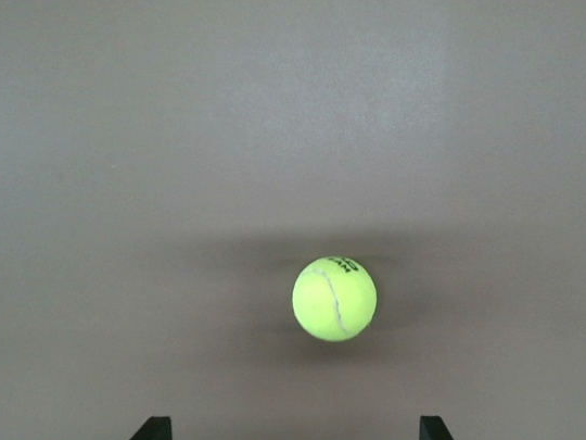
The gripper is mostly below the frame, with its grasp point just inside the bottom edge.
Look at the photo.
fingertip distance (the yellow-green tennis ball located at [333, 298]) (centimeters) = 15.0
